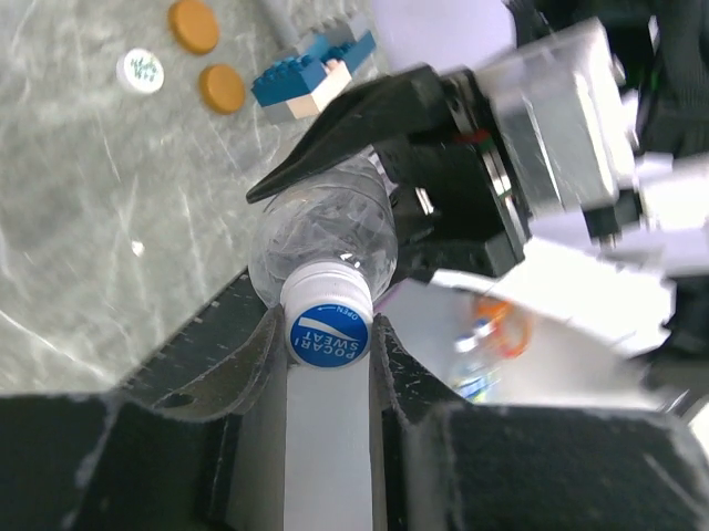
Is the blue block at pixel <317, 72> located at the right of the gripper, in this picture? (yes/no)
no

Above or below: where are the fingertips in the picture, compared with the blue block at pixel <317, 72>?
below

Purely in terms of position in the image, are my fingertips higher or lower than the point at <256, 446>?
higher

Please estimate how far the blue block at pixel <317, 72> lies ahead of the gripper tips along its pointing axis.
11.6 in

